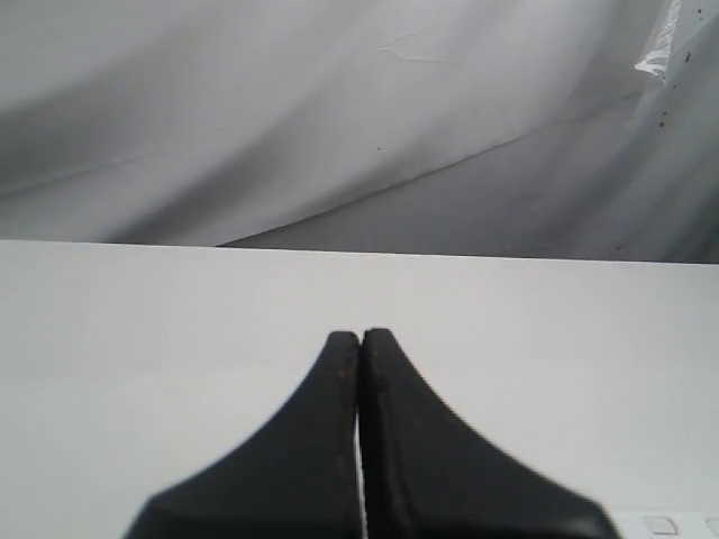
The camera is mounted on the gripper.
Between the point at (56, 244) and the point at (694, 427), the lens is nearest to the point at (694, 427).
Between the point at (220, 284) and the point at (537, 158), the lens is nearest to the point at (220, 284).
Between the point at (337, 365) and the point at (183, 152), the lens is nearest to the point at (337, 365).
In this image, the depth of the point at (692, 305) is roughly 65.3cm.
